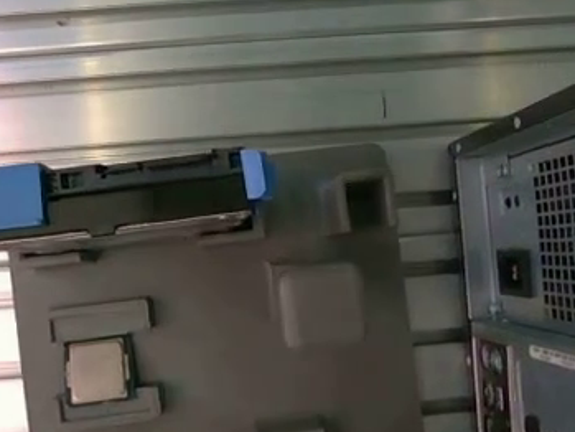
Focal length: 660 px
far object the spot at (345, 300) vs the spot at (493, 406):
the spot at (493, 406)
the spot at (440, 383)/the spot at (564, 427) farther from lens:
the spot at (440, 383)
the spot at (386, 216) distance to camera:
34.8 cm
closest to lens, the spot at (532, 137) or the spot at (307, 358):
the spot at (532, 137)
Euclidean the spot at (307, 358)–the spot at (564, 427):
13.6 cm
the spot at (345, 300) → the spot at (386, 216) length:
12.6 cm
